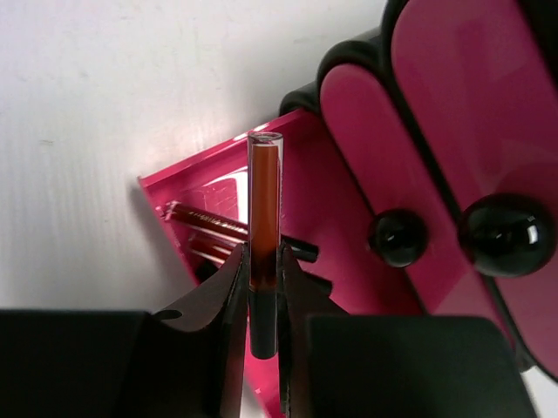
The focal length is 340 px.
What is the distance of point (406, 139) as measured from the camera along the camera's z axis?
0.495 ft

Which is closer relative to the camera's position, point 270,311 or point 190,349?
point 190,349

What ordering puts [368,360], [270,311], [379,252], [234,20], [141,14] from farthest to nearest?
1. [234,20]
2. [141,14]
3. [379,252]
4. [270,311]
5. [368,360]

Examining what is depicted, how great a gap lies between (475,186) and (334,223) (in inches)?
4.93

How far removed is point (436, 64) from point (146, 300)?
201 mm

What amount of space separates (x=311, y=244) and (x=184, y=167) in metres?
0.10

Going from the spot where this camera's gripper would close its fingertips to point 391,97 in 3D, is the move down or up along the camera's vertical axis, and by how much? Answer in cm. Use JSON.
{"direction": "up", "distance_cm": 6.7}

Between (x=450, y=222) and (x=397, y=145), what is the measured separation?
0.04m

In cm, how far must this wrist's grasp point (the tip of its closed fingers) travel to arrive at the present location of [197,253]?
8.3

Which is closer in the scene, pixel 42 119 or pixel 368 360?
pixel 368 360

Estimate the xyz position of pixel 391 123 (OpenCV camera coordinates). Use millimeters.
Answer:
(51, -41, 153)

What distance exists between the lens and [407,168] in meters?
0.16

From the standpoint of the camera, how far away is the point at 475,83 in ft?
0.38

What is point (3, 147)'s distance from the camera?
19.5cm

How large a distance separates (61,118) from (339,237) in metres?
0.20

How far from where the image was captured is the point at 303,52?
26.9cm

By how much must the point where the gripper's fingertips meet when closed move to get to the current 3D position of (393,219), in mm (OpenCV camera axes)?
(63, -14, 21)

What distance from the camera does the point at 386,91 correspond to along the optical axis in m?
0.15

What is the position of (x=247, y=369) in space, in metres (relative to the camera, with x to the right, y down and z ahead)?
(-0.021, 0.103, 0.224)

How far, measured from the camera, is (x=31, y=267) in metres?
0.20

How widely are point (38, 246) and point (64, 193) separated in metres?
0.03

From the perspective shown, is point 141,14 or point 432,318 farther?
point 141,14

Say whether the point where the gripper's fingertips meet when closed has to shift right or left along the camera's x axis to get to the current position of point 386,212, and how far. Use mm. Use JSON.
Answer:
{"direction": "right", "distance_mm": 62}

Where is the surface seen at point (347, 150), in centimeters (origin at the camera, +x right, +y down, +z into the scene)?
(3.8, -3.6, 19.0)

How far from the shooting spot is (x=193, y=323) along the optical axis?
2.64 inches

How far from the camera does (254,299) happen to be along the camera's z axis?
0.451 ft

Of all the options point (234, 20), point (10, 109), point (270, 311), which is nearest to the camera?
point (270, 311)
